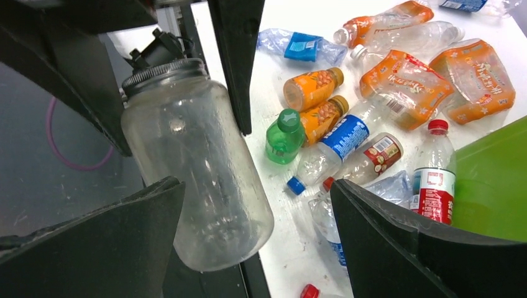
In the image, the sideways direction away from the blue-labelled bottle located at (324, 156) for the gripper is left.
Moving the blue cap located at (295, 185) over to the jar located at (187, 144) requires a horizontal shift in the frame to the left.
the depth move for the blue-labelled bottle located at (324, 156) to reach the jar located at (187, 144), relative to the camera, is closer
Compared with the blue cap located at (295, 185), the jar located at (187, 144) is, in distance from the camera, closer.
